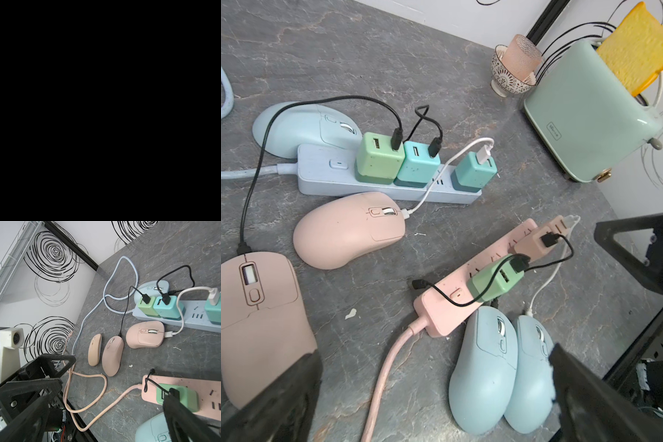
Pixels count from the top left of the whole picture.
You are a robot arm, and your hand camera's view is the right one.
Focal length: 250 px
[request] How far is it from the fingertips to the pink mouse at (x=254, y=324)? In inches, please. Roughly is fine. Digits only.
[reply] 6
